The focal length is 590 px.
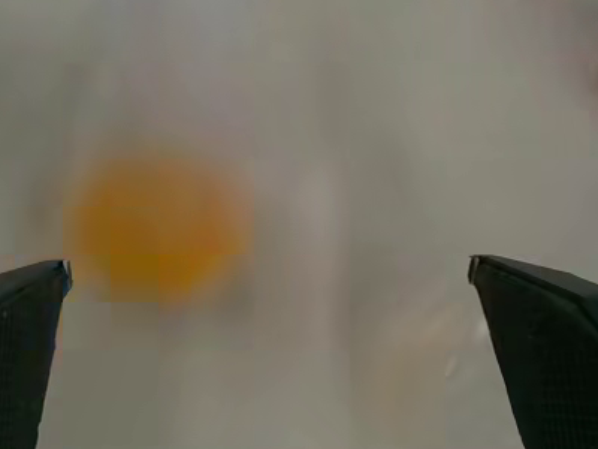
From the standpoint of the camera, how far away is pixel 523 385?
0.09 metres

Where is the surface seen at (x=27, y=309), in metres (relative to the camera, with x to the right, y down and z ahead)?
(-0.038, 0.012, 0.079)

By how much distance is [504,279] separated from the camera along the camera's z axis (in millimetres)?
96

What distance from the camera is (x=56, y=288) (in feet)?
0.30

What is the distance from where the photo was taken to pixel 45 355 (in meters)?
0.09

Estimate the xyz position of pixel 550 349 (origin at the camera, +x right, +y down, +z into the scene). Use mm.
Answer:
(34, 17, 82)

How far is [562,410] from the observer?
7.8 centimetres

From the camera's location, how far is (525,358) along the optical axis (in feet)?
0.29

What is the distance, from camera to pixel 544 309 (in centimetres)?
8.3

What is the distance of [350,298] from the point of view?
0.914 ft

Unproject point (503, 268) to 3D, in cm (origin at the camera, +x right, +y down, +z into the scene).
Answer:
(3.3, 0.7, 9.8)

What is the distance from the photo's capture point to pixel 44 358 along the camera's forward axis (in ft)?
0.28
